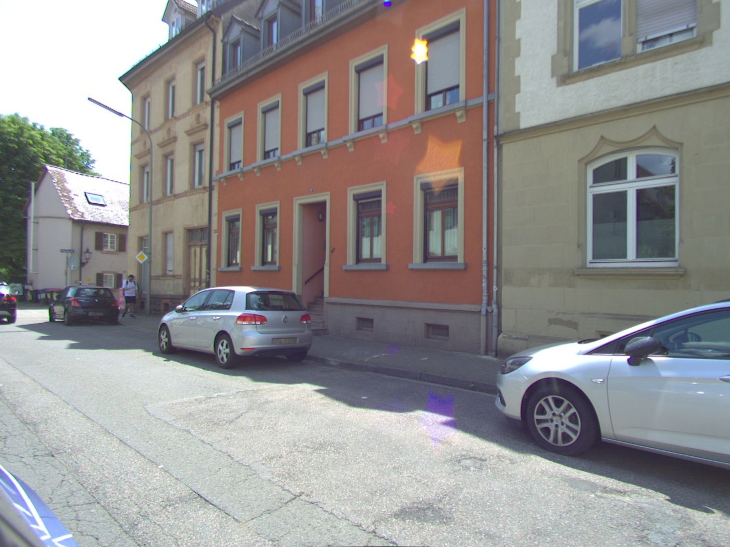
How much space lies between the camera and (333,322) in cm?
1227

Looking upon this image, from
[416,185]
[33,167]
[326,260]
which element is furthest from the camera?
[33,167]

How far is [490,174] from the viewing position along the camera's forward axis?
9.05m

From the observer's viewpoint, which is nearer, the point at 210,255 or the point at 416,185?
the point at 416,185

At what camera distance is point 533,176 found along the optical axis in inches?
323

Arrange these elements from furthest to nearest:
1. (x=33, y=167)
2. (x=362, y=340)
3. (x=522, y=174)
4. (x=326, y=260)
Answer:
(x=33, y=167) > (x=326, y=260) > (x=362, y=340) > (x=522, y=174)

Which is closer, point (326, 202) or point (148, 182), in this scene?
point (326, 202)

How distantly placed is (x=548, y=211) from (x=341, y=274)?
19.2ft

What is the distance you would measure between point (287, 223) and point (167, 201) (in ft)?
29.1

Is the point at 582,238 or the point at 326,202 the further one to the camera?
the point at 326,202

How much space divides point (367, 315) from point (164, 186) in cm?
1369

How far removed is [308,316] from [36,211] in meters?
33.8

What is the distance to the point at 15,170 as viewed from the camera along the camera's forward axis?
35562 mm

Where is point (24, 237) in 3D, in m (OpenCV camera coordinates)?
(-25.15, -2.62, 34.96)

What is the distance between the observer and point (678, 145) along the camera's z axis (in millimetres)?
6667

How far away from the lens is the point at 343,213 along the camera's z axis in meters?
12.1

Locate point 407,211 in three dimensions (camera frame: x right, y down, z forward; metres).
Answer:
(0.99, -1.41, 10.56)

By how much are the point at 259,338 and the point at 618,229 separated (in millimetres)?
6348

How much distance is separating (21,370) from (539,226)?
905 cm

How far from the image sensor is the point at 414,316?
1034 cm

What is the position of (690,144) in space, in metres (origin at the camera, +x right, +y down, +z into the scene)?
(4.83, -1.86, 6.51)

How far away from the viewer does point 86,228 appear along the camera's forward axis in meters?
32.0

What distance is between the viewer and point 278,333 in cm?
828
